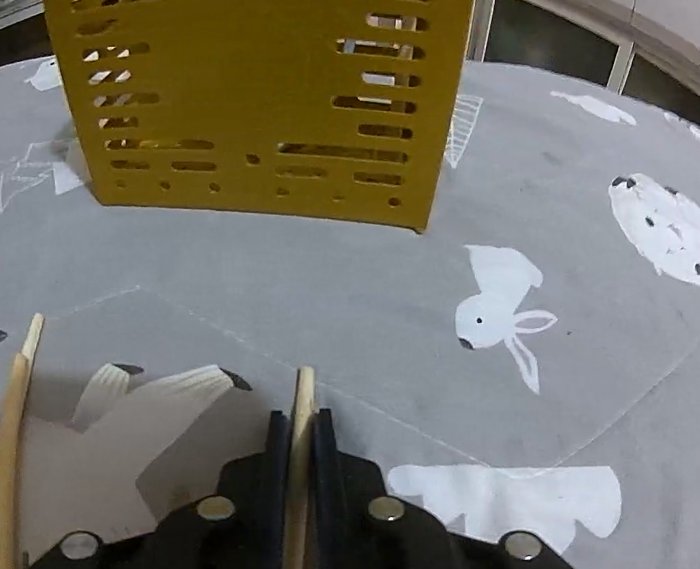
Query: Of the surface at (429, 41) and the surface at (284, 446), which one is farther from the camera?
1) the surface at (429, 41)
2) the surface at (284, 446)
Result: 1) the surface at (429, 41)
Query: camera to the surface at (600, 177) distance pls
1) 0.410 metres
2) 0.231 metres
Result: 2) 0.231 metres
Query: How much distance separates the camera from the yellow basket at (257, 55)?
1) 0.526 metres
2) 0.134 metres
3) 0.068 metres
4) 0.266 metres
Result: 2) 0.134 metres
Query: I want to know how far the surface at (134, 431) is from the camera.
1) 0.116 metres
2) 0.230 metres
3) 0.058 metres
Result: 1) 0.116 metres
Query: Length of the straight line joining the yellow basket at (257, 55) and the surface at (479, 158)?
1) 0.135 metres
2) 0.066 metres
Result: 1) 0.135 metres
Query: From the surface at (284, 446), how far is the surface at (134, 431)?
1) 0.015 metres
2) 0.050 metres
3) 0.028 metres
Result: 2) 0.050 metres
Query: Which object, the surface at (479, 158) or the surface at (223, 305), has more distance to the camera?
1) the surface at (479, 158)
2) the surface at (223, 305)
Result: 1) the surface at (479, 158)
